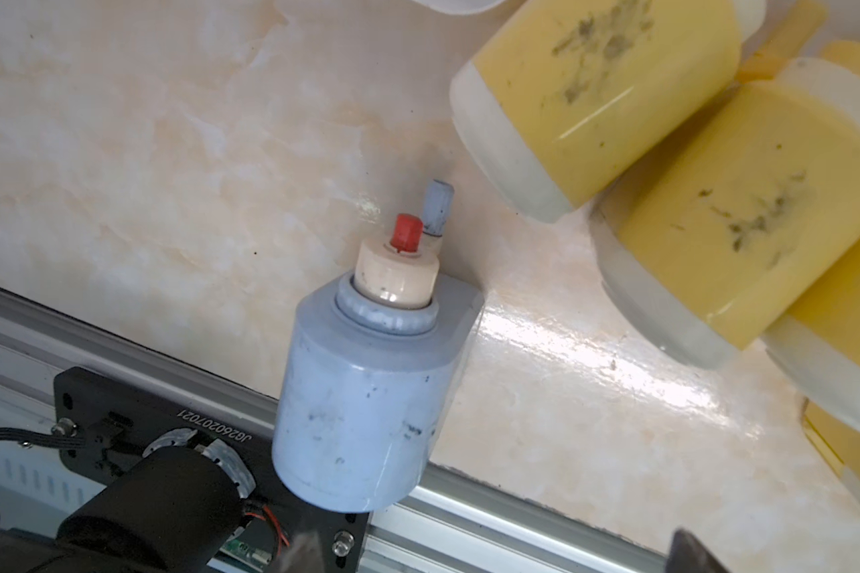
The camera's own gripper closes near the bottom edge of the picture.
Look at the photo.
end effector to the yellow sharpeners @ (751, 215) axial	4.0 centimetres
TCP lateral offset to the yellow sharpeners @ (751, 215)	Right by 5.9 centimetres
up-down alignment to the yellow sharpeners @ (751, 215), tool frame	Up by 6.0 centimetres
